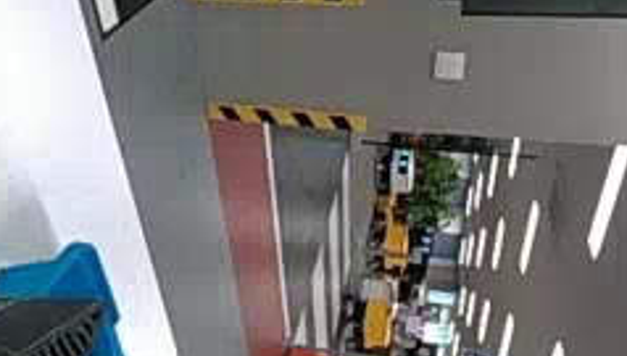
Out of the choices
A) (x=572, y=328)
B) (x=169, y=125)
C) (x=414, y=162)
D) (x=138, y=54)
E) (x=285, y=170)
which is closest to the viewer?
(x=138, y=54)

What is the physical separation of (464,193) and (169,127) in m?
8.38

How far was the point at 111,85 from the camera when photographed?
201.0 cm

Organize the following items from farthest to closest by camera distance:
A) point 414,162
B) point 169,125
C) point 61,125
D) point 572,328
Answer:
point 414,162 → point 572,328 → point 169,125 → point 61,125

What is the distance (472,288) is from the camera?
8554mm

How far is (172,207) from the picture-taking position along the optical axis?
102.84 inches

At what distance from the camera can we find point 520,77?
2398 mm

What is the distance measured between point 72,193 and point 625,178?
4553 mm

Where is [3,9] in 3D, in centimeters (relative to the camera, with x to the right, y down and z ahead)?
(-26.2, -14.3, 47.1)

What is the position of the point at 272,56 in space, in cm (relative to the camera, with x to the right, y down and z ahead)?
(-18.7, -55.8, 258.3)

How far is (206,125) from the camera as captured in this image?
287.2 centimetres

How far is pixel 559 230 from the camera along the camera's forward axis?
5586 mm

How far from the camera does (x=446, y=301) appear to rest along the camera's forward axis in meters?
9.42

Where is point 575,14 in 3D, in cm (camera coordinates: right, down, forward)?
(75.6, -47.2, 160.5)

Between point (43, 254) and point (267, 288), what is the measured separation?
12.694 feet

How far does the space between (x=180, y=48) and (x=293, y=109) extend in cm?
59.8

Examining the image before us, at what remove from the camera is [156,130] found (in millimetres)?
2366

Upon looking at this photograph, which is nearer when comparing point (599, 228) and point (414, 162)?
point (599, 228)

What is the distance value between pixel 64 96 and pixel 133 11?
5.424 feet

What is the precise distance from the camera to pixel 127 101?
2126mm

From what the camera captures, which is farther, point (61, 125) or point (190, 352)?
point (190, 352)

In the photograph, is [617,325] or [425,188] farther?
[425,188]

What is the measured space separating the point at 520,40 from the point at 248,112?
4.212 ft
